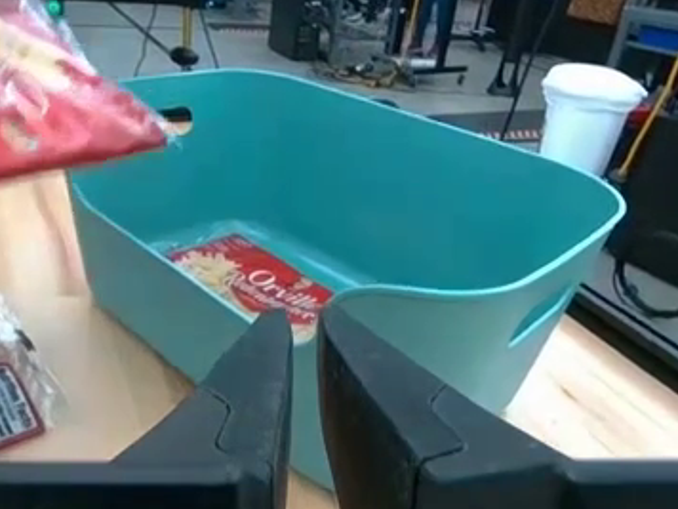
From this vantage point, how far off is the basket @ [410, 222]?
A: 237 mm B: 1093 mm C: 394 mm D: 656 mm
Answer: C
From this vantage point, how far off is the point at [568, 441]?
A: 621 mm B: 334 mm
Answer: B
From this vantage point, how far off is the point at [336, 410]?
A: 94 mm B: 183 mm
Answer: A
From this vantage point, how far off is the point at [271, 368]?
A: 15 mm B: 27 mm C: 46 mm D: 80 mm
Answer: D
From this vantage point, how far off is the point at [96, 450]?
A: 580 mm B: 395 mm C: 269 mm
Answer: C
